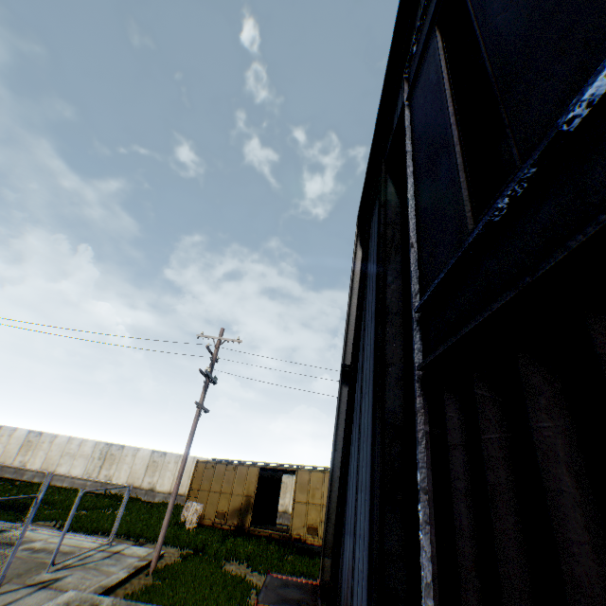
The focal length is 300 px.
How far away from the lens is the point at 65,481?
24.7 meters

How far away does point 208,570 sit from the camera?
447 inches

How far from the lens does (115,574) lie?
32.6 feet

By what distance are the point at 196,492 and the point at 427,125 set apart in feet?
76.0

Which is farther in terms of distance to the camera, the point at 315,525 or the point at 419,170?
the point at 315,525

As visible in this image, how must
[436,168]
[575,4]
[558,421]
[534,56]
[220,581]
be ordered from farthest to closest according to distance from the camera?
[220,581], [436,168], [534,56], [575,4], [558,421]

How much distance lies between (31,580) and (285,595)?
8231mm

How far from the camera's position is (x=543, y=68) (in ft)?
6.31

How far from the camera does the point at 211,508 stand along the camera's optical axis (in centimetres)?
1877

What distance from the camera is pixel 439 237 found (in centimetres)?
325

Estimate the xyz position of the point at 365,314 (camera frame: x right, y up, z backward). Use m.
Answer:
(1.67, -0.31, -8.05)

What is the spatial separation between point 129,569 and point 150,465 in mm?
17105

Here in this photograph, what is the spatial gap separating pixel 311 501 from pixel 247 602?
770cm

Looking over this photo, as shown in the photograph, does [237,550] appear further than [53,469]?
No

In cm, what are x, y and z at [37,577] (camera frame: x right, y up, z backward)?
(-781, -806, -891)

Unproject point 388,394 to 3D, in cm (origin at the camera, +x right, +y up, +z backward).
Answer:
(143, -152, -504)

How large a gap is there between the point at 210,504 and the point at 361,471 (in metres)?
17.3

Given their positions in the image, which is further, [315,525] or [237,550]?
[315,525]

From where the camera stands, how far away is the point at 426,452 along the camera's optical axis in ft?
9.21

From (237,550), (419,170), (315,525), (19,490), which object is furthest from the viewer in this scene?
(19,490)

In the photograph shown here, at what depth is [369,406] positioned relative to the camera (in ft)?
20.1

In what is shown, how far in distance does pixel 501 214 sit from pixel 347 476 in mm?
7213

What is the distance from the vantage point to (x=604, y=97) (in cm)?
144
